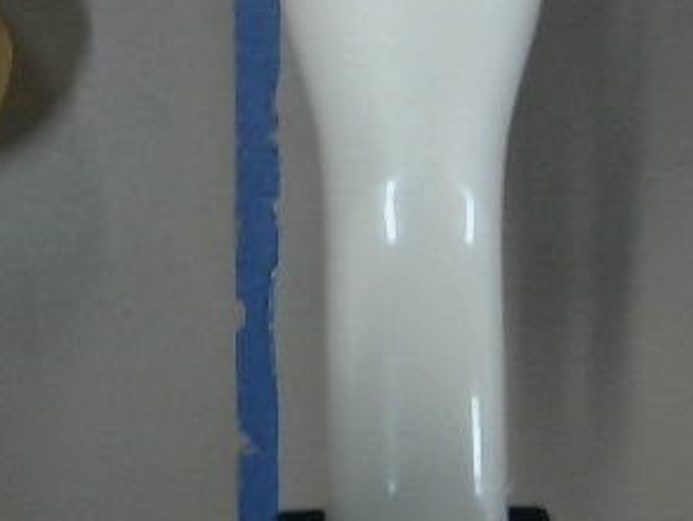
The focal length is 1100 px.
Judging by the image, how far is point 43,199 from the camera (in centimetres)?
23.8

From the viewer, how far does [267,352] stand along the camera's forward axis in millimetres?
252

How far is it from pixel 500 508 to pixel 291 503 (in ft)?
0.411

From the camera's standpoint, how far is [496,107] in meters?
0.143

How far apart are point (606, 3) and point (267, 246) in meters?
0.092

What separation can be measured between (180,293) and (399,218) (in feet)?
0.379

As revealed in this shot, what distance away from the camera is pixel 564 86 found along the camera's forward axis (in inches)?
9.46

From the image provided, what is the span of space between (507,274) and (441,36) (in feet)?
0.393

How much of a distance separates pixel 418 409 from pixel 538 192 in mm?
116

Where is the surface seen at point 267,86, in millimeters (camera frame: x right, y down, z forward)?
(-17, -38, 235)

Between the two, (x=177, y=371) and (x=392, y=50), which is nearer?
(x=392, y=50)

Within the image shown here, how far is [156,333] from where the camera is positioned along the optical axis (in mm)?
249

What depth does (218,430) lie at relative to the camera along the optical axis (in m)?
0.257

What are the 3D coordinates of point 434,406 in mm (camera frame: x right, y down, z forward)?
(11, 19, 142)

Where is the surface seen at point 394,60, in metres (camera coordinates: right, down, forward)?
(0.006, -0.025, 0.138)

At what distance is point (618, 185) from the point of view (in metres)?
0.248

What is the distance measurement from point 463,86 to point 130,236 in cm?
12.1

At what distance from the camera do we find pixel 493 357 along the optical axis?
0.145m

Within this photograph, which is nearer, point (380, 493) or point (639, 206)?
point (380, 493)

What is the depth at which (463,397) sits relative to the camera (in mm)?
142

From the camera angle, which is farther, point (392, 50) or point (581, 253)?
point (581, 253)
